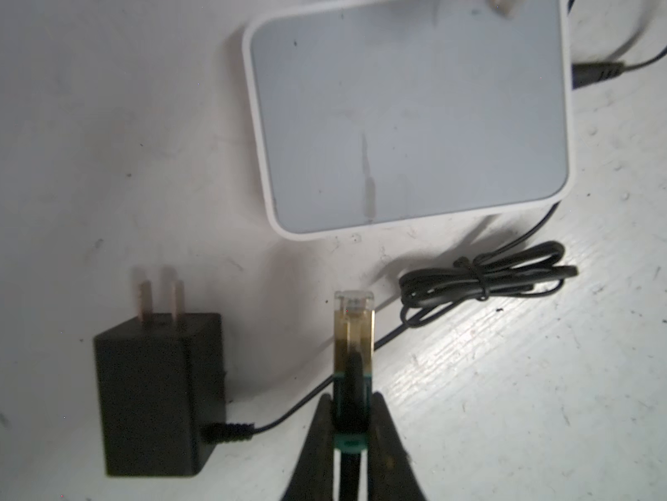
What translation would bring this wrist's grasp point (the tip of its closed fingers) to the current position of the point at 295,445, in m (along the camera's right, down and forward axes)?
(-0.022, 0.032, 0.033)

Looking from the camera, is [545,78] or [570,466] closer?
[545,78]

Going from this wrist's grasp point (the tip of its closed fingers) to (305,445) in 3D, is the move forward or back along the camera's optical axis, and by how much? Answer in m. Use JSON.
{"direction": "back", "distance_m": 0.023}

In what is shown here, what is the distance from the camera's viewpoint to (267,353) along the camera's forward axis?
0.408ft

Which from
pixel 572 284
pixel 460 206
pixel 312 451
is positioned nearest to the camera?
pixel 312 451

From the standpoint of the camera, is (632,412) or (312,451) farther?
(632,412)

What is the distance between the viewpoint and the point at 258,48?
0.09m

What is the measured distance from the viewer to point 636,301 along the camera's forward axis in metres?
0.11

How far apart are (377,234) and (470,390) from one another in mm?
76

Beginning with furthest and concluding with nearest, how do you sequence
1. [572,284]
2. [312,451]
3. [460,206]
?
[572,284]
[460,206]
[312,451]

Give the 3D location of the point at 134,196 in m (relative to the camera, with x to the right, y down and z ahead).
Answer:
(-0.081, -0.021, 0.120)

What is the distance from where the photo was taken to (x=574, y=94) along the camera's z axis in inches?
4.11

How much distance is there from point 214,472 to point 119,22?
0.18 meters

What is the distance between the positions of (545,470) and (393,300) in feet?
0.33

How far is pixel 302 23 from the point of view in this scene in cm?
8.8

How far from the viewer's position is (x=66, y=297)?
5.00 inches

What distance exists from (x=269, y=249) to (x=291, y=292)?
19mm

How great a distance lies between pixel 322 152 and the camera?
0.09 metres

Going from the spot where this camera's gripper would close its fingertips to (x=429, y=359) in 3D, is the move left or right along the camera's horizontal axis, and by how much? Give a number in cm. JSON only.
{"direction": "right", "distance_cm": 3.7}

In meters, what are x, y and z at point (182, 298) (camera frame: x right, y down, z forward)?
(-0.064, 0.019, 0.124)

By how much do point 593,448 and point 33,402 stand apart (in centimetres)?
25.0

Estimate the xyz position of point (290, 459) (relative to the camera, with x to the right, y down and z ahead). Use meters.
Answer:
(-0.019, 0.088, 0.129)

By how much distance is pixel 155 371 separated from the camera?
101 millimetres

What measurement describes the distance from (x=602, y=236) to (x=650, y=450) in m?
0.09

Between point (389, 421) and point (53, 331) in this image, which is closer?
point (389, 421)

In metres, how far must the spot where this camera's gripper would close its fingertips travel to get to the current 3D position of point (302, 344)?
0.04

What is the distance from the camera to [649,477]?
12.0 centimetres
